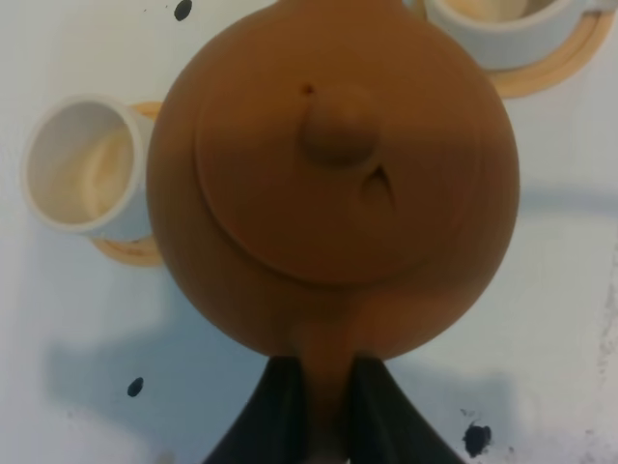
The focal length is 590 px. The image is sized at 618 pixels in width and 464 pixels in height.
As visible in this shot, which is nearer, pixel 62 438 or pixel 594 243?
pixel 594 243

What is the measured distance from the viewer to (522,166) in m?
0.22

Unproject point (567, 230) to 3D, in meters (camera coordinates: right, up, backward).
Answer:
(0.092, 0.000, -0.209)

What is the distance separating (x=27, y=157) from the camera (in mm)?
233

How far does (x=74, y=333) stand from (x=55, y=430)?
0.04 meters

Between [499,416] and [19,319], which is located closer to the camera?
[499,416]

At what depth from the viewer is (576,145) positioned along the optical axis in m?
0.21

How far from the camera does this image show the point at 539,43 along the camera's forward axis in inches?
7.98

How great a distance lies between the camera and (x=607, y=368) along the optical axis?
0.20 metres

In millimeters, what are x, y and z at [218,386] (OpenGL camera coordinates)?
(-37, -65, -244)

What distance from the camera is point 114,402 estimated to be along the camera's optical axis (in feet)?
0.85

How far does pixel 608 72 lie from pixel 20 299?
10.54 inches

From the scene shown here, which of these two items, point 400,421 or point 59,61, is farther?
point 59,61

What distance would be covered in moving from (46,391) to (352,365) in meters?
0.22

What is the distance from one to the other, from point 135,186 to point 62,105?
0.05m

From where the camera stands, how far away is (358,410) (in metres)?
0.09

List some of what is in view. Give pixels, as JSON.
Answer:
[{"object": "teapot", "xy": [332, 175]}]

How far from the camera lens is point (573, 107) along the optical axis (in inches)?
8.39
